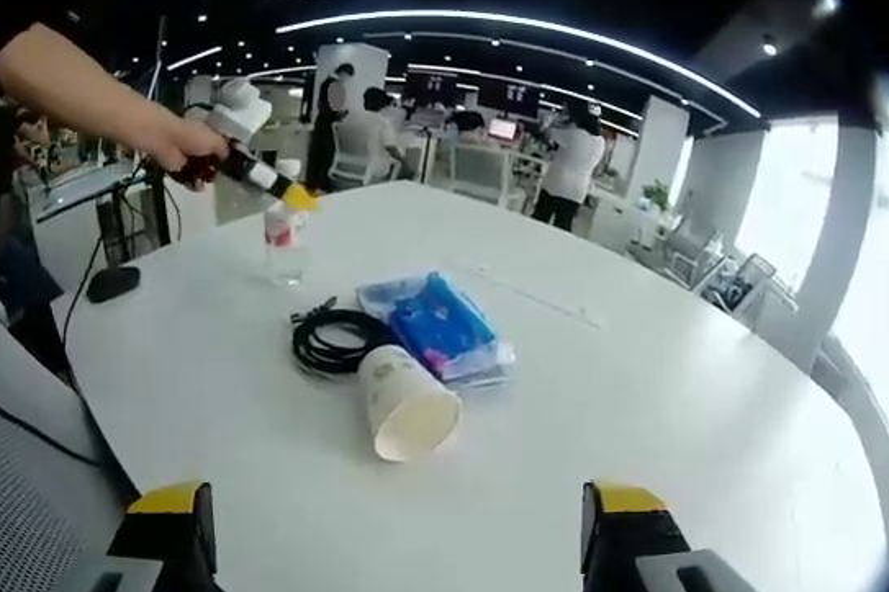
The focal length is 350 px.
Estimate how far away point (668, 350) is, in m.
0.482
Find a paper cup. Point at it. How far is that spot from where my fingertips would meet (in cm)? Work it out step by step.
Where the fingertips would meet: pixel (425, 479), depth ≈ 12.8 cm
Paper cup: pixel (415, 411), depth ≈ 25.2 cm
Forward = object depth - fingertip depth = 25.2 - 12.8 = 12.4 cm
Right of the fingertips ≈ 0.2 cm
Down from the fingertips ≈ -0.1 cm
Distance = sqrt(forward^2 + right^2 + down^2) = sqrt(12.4^2 + 0.2^2 + (-0.1)^2) = 12.4 cm
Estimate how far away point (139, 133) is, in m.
0.240
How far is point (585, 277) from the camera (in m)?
0.680
